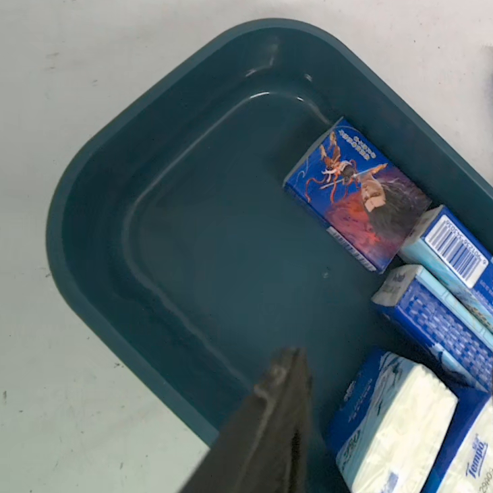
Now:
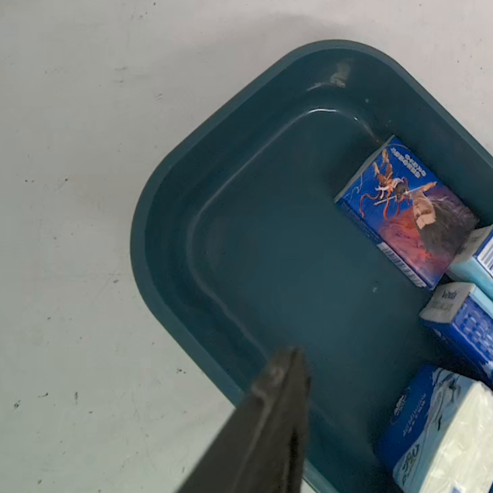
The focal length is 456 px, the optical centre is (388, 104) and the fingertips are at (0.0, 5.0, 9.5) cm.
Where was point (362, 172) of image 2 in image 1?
[309, 155]
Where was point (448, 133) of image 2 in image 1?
[396, 114]
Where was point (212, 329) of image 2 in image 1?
[147, 321]
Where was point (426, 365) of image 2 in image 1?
[376, 350]
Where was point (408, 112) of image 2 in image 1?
[355, 93]
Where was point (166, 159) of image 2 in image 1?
[84, 148]
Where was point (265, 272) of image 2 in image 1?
[207, 261]
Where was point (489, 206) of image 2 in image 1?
[439, 187]
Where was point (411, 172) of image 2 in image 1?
[360, 155]
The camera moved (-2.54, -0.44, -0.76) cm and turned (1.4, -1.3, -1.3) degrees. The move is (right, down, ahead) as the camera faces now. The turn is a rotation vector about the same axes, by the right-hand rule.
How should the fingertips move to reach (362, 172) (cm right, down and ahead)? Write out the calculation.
In image 1: (309, 155)
Lens distortion: small
Corrected for the turn = (309, 155) rotated by (-1.4, 1.3, 1.3) degrees = (318, 164)
Shift in x = 318 − 362 = -44 px
Pixels from centre = 318 − 388 = -70 px
Depth = (focal length × move right − pixels from centre × move ahead) ÷ shift = (456 × (-2.54) − (-70) × (-0.76)) ÷ (-44) = (-1158.24 − 53.2) ÷ (-44) = -1211.44 ÷ (-44) = 27.5 cm
Right of the camera ≈ -1.6 cm
Down from the camera ≈ 3.9 cm
Offset = (right, down, depth) − fingertips = (-1.6, 3.9, 27.5) − (0.0, 5.0, 9.5) = (-1.6, -1.1, 18.0) cm
Between the fingers? no
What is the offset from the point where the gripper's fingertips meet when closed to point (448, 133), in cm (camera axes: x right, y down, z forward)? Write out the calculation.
In image 1: (396, 114)
Lens distortion: small
Corrected for the turn = (396, 114) rotated by (-1.4, 1.3, 1.3) degrees = (406, 125)
Shift in x = 406 − 448 = -42 px
Pixels from centre = 406 − 388 = 18 px
Depth = (focal length × move right − pixels from centre × move ahead) ÷ shift = (456 × (-2.54) − 18 × (-0.76)) ÷ (-42) = (-1158.24 − (-13.68)) ÷ (-42) = -1144.56 ÷ (-42) = 27.3 cm
Right of the camera = (x − centre x) × depth ÷ focal length = (448 − 388) × 27.3 ÷ 456 = 3.6 cm
Down from the camera = (y − centre y) × depth ÷ focal length = (133 − 104) × 27.3 ÷ 456 = 1.7 cm
Offset = (right, down, depth) − fingertips = (3.6, 1.7, 27.3) − (0.0, 5.0, 9.5) = (3.6, -3.3, 17.8) cm
Between the fingers? no
